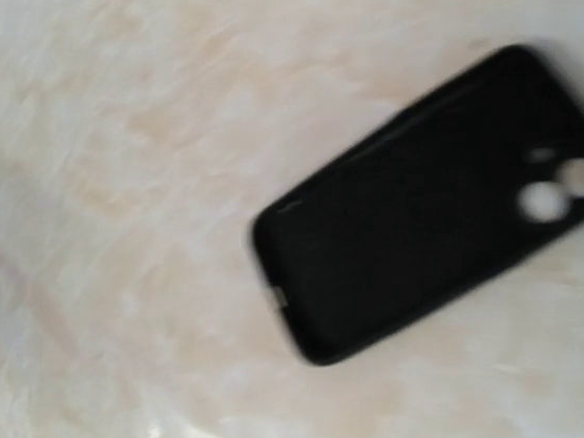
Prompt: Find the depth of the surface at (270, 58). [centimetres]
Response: 26.8 centimetres.

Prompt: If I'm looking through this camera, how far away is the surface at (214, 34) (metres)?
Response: 0.290 metres.

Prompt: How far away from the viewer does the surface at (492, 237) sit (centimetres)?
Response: 19.8 centimetres.

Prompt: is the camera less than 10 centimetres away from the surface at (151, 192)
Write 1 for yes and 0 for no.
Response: 0

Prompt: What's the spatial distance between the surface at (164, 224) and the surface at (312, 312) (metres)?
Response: 0.101 metres.

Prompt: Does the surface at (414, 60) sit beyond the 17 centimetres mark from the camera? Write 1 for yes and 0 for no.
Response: 1

